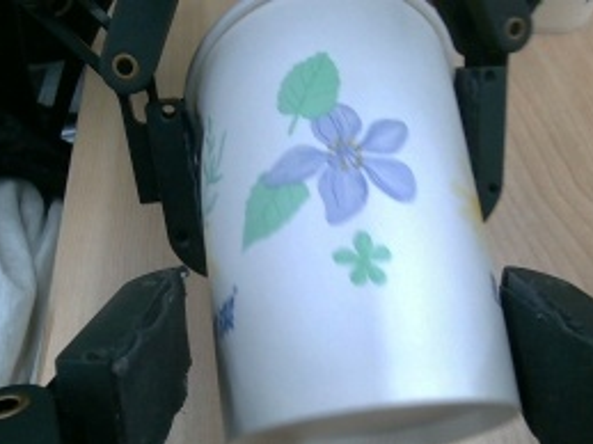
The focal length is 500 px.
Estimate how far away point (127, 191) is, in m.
0.259
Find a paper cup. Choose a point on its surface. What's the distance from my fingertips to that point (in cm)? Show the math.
Where the fingertips would meet: at (340, 303), depth ≈ 11.2 cm
Paper cup: at (360, 337), depth ≈ 6.9 cm
Ahead = object depth - fingertip depth = 6.9 - 11.2 = -4.3 cm
Right of the fingertips ≈ -0.1 cm
Down from the fingertips ≈ 0.2 cm
Distance = √(ahead² + right² + down²) = √((-4.3)² + (-0.1)² + 0.2²) = 4.3 cm
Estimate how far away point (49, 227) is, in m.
0.274
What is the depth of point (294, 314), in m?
0.072
